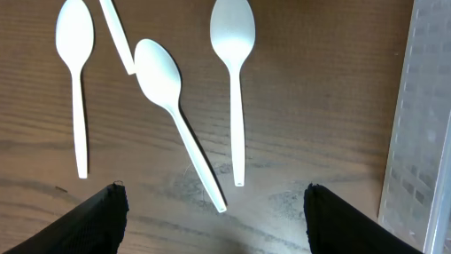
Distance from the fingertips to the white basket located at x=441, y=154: 136 millimeters.
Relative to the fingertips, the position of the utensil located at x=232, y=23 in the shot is higher.
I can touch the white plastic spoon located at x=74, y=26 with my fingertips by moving 124 millimeters left, 16 millimeters up and 191 millimeters forward.
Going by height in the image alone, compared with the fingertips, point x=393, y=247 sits lower.
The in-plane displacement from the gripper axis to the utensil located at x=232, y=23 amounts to 17 millimeters right and 22 millimeters up.
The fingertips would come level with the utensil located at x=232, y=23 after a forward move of 172 millimeters.
